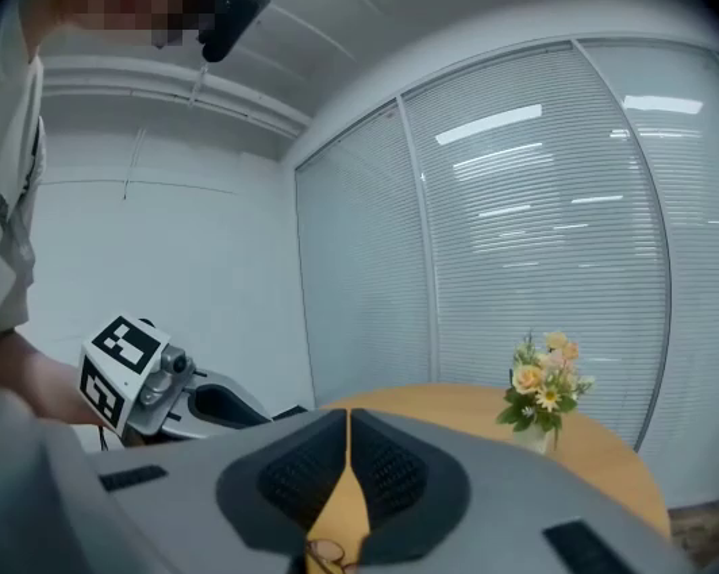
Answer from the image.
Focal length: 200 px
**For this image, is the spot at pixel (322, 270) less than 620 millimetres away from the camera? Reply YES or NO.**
NO.

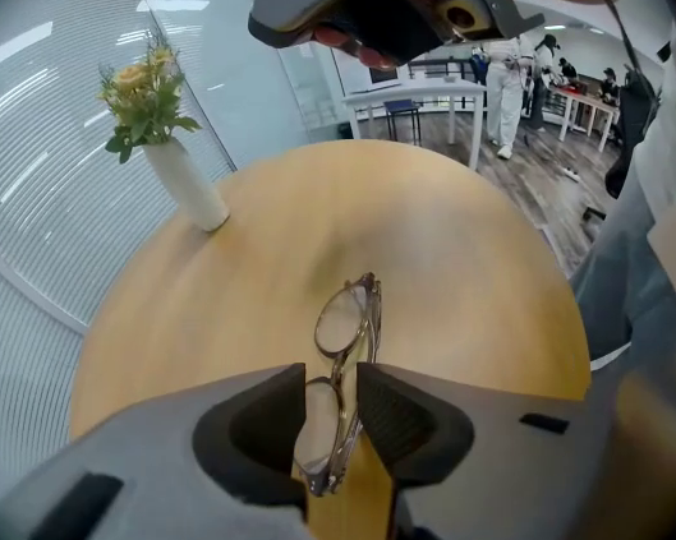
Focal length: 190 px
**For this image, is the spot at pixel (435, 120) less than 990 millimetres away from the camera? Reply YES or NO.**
NO.

